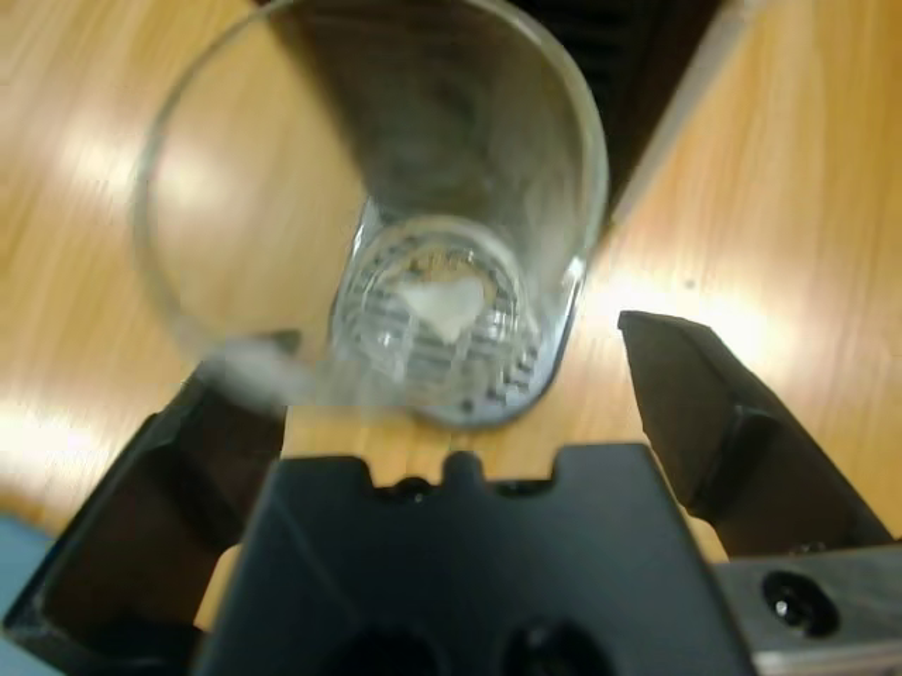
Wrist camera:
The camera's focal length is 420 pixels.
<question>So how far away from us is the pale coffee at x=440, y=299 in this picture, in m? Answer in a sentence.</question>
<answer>The distance between the lens and the pale coffee at x=440, y=299 is 0.143 metres.</answer>
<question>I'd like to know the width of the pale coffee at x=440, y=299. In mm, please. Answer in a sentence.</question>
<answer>The pale coffee at x=440, y=299 has a width of 24 millimetres.</answer>
